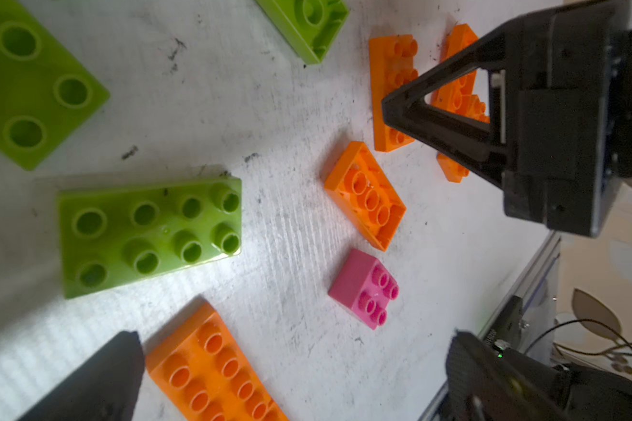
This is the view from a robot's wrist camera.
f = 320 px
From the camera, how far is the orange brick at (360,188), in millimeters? 182
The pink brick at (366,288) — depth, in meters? 0.183
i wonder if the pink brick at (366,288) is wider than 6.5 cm No
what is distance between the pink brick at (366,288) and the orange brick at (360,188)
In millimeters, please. 54
